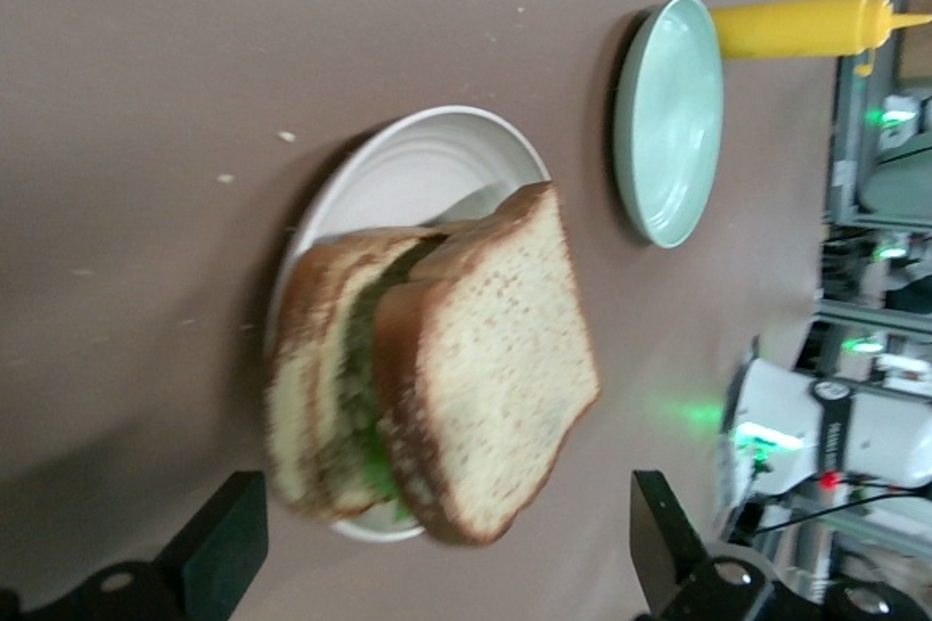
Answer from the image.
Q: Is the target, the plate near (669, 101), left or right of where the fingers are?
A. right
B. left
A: A
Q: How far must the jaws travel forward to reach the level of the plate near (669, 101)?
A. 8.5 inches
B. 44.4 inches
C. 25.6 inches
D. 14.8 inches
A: D
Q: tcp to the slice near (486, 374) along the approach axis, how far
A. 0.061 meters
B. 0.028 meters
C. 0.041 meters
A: A
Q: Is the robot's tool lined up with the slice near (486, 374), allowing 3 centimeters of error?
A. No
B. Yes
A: B
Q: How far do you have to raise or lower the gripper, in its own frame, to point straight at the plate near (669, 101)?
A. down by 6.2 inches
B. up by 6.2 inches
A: B
